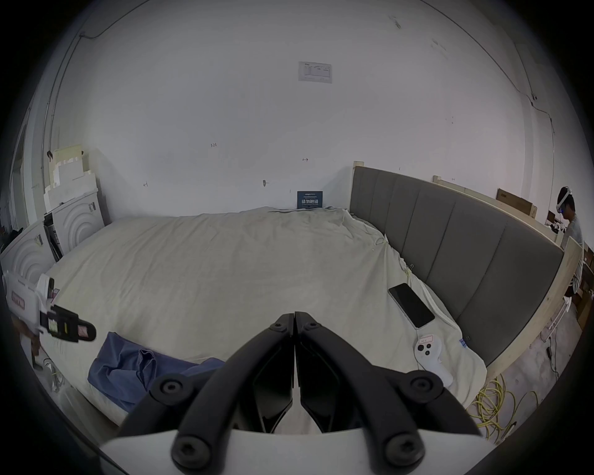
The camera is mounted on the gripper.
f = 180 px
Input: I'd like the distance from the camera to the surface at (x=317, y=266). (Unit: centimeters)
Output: 56.1 cm.
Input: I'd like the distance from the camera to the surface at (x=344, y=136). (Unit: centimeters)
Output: 103.9 cm.
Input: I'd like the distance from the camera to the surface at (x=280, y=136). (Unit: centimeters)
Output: 101.1 cm.
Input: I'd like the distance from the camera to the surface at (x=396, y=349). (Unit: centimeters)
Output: 29.2 cm.
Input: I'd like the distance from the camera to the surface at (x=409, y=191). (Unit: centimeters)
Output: 52.8 cm.
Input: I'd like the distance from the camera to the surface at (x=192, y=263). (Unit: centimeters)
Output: 56.7 cm.
